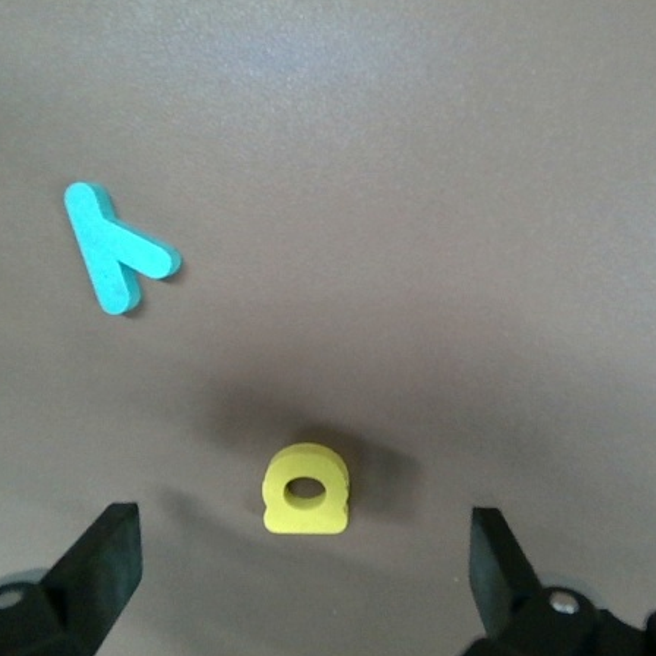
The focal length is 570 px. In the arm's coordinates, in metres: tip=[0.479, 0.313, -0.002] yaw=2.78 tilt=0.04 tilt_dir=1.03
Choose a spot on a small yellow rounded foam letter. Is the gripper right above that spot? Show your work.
Small yellow rounded foam letter: at (293, 513)
Going straight down, the gripper lands at: (310, 520)
Gap right in the image ≈ -0.006 m
Gap up in the image ≈ 0.003 m
Image right, in the arm's axes = (cos(yaw), sin(yaw)) = (cos(2.78), sin(2.78)) = (-0.935, 0.354)
Image up, in the arm's axes = (-sin(yaw), cos(yaw)) = (-0.354, -0.935)
Move = gap right × image right + gap up × image up = -0.006 × (-0.935, 0.354) + 0.003 × (-0.354, -0.935) = (0.005, -0.005) m
Goal = tip + move = (0.479, 0.313) + (0.005, -0.005) = (0.484, 0.308) m
Length of the move = √(0.005² + (-0.005)²) = 0.007 m
Lined up (within 0.02 m)? 0.007 < 0.02, so yes
